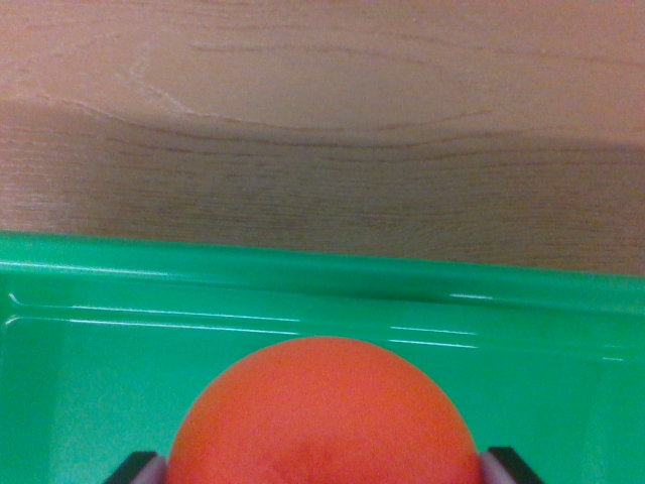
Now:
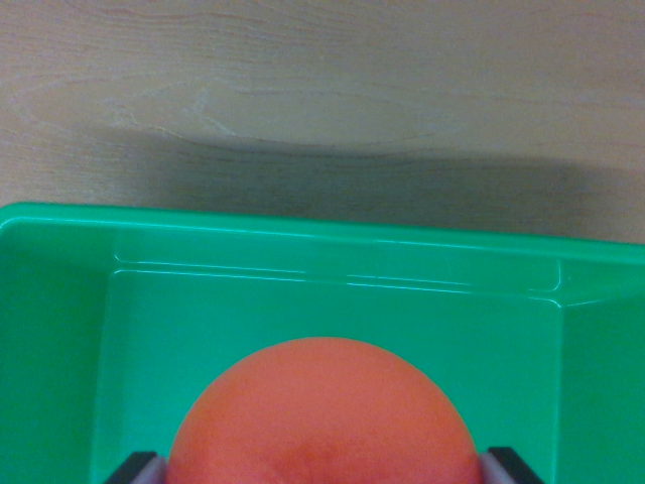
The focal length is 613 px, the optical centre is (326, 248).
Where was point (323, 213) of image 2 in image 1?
[324, 230]
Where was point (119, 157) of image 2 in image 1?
[19, 146]
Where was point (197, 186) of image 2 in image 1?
[135, 189]
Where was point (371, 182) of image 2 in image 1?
[396, 183]
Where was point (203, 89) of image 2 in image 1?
[145, 44]
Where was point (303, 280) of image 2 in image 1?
[295, 333]
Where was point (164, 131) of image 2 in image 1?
[87, 107]
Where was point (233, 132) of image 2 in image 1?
[190, 109]
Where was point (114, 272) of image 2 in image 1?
[9, 320]
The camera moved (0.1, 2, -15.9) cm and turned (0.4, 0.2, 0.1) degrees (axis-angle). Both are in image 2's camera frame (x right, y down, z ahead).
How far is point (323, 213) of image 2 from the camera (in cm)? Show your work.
In image 1: (324, 230)
Lens distortion: small
Without the rotation = (324, 230) rotated by (-0.4, -0.2, -0.1) degrees = (322, 234)
Disparity in y = 234 - 213 = 21 px
Pixels from centre = 234 - 248 = -14 px
Depth = (focal length * move down - pixels from centre * move ahead) / disparity = (613 * 2 - (-14) * (-15.9)) / 21 = (1226 - 222.6) / 21 = 1003.4 / 21 = 47.8 cm
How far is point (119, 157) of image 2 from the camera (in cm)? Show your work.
In image 1: (19, 146)
Lens distortion: small
Without the rotation = (19, 146) rotated by (-0.4, -0.2, -0.1) degrees = (16, 151)
Disparity in x = 16 - 119 = -103 px
Pixels from centre = 16 - 326 = -310 px
Depth = (focal length * move right - pixels from centre * move ahead) / disparity = (613 * 0.1 - (-310) * (-15.9)) / (-103) = (61.3 - 4929) / (-103) = -4867.7 / (-103) = 47.3 cm
